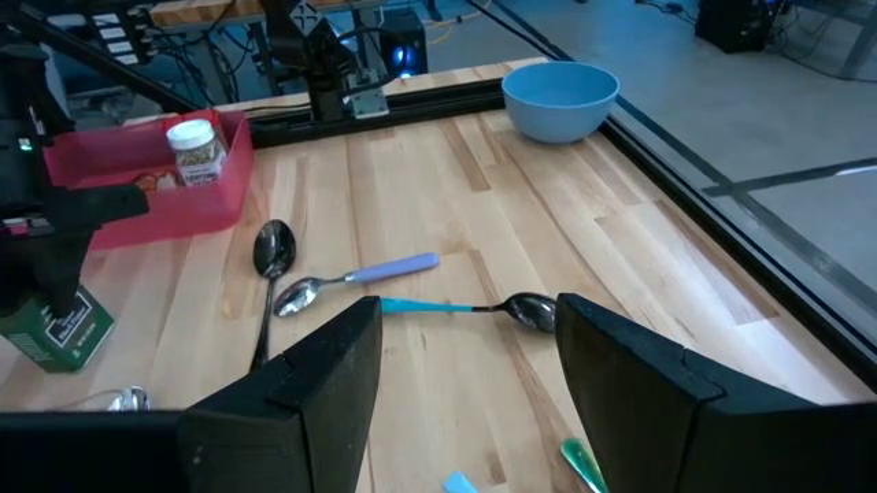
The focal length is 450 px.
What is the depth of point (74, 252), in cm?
36.6
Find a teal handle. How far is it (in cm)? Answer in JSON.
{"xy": [393, 306], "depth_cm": 39.6}
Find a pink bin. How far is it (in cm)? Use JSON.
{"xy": [124, 155], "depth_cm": 60.1}
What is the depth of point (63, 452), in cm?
3.6
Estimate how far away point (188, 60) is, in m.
1.55
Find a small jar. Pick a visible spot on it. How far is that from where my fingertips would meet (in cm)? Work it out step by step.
Where the fingertips would meet: pixel (479, 320), depth ≈ 10.9 cm
Small jar: pixel (196, 143), depth ≈ 46.7 cm
Ahead = object depth - fingertip depth = 46.7 - 10.9 = 35.8 cm
Right of the fingertips ≈ -26.2 cm
Down from the fingertips ≈ -12.4 cm
Distance = sqrt(ahead^2 + right^2 + down^2) = sqrt(35.8^2 + (-26.2)^2 + (-12.4)^2) = 46.1 cm
